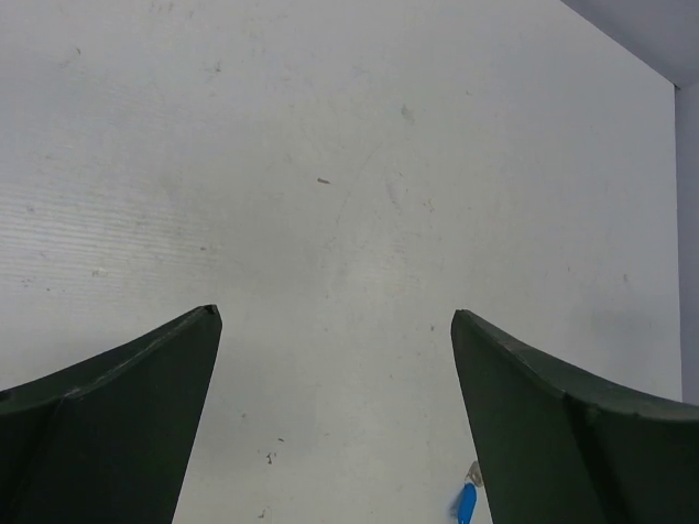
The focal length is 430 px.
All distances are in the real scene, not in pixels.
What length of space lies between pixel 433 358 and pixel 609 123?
50.9 cm

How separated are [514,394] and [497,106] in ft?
1.692

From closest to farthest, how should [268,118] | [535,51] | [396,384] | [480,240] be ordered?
1. [268,118]
2. [396,384]
3. [480,240]
4. [535,51]

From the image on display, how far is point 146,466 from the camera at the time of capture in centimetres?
9.8

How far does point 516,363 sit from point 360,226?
0.323m

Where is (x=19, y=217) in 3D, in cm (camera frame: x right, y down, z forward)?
(-21.3, -2.9, 27.5)

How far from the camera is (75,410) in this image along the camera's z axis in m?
0.073

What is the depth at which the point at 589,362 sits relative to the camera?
0.589 m

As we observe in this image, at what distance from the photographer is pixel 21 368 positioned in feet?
0.880

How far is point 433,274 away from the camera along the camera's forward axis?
1.490 feet

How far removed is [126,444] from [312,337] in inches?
11.34

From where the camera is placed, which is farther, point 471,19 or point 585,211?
point 585,211

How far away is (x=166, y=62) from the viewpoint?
13.06 inches

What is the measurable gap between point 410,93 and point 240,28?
184mm

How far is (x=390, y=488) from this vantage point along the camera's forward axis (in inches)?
15.88

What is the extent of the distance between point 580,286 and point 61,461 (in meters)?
0.640

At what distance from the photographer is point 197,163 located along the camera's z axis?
13.28 inches

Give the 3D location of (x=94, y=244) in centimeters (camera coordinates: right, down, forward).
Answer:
(-17.6, -1.2, 29.6)

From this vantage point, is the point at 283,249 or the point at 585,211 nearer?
the point at 283,249

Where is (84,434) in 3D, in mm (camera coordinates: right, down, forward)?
(-47, 31, 76)

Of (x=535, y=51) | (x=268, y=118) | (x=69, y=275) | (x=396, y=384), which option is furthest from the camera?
(x=535, y=51)

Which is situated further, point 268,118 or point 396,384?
point 396,384

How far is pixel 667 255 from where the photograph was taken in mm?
738
